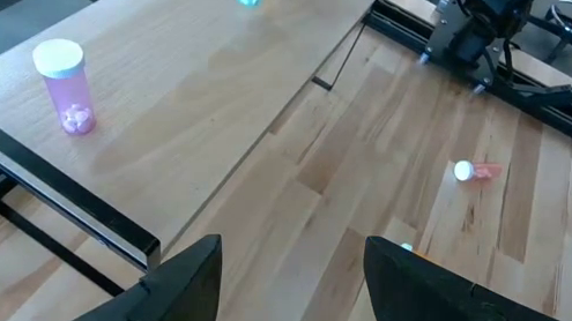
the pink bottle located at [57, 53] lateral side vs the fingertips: left
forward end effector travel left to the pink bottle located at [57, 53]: 5 inches
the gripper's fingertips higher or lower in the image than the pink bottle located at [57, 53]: lower
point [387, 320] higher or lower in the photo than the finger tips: lower
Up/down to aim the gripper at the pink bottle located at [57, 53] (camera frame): up
